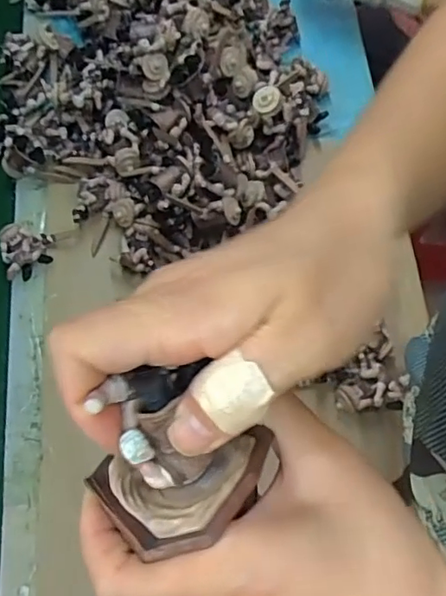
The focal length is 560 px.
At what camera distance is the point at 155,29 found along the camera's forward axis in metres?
0.58

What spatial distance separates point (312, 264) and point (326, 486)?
0.252ft

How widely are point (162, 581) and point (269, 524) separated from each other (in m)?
0.04

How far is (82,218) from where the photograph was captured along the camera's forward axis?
627 millimetres

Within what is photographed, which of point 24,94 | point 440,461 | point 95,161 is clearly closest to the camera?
point 440,461

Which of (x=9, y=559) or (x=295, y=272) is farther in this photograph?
(x=9, y=559)

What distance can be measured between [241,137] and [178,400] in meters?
0.47

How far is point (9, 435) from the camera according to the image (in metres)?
0.53

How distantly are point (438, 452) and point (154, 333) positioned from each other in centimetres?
22.6

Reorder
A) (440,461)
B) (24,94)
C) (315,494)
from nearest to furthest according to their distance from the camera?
1. (315,494)
2. (440,461)
3. (24,94)

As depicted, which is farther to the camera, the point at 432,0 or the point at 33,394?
the point at 432,0

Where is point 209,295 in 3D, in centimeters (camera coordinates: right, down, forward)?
(-0.4, -0.1, 17.0)

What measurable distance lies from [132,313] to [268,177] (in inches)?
18.35

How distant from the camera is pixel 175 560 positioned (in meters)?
0.17

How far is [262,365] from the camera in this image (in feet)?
0.54

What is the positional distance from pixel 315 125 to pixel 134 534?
601 millimetres

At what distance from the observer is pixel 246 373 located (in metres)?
0.16

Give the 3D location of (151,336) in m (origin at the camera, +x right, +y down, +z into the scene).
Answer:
(-0.022, 0.012, 0.169)

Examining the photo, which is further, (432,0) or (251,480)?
(432,0)

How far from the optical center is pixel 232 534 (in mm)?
172

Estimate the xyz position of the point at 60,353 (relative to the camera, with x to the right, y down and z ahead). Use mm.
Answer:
(-51, 17, 170)

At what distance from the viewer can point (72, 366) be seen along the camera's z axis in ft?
0.56

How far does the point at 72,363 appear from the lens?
0.558ft
